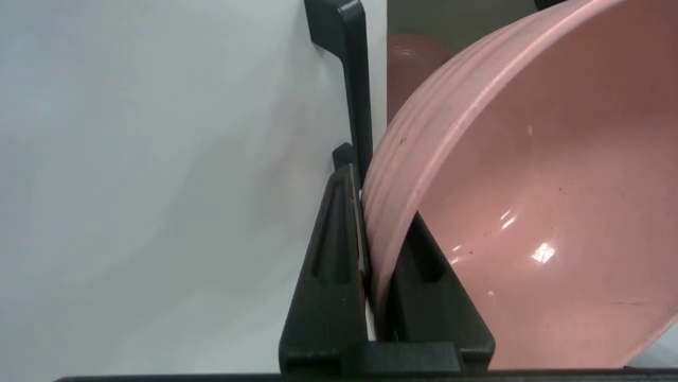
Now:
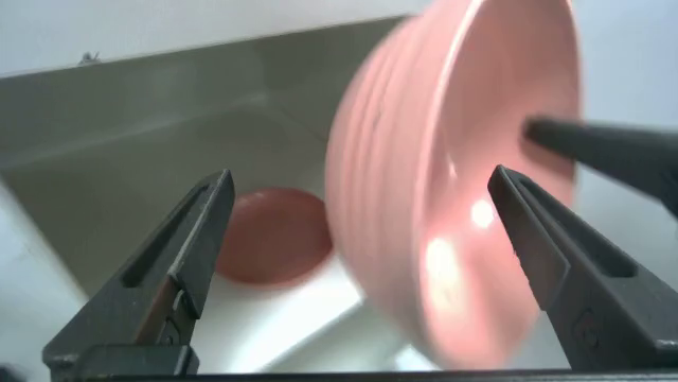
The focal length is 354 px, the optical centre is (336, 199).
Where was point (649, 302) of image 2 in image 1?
on the gripper
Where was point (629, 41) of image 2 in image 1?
out of view
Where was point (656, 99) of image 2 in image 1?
out of view
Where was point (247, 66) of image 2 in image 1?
out of view
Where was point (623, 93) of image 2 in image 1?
out of view
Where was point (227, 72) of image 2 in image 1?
out of view
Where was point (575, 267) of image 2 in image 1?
on the gripper
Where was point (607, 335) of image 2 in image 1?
on the gripper
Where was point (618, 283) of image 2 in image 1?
on the gripper
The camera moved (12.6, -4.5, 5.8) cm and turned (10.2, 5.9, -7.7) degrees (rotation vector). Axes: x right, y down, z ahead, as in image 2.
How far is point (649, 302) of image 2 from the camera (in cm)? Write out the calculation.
Same point in image 1: it moves with the camera, so can't triangulate
Estimated depth ~ 7.4 cm
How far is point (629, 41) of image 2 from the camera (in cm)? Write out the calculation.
Same point in image 1: out of view, so can't triangulate
Estimated depth ~ 28.2 cm
